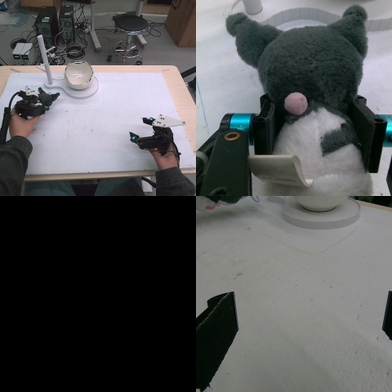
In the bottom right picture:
Camera-to-pixel <255, 279> range? Roughly is fine. Say it as you would aloud.

two hundred thirty-nine millimetres

Out of pixel <263, 381> and pixel <243, 250>, which is closer in?

pixel <263, 381>

Which of these two is further from the camera: pixel <222, 371>, pixel <318, 211>?

pixel <318, 211>

quick check: pixel <363, 246> or pixel <229, 327> closer to cam?

pixel <229, 327>

How far apart are pixel <318, 211> and pixel <243, 250> in real space, point to point? Roughly is fine. Say it as you would aloud.

one hundred seventy-seven millimetres

How far off is pixel <229, 327> from pixel <263, 381>? Roughly is fine. Say it as you would aloud.

seventy-eight millimetres

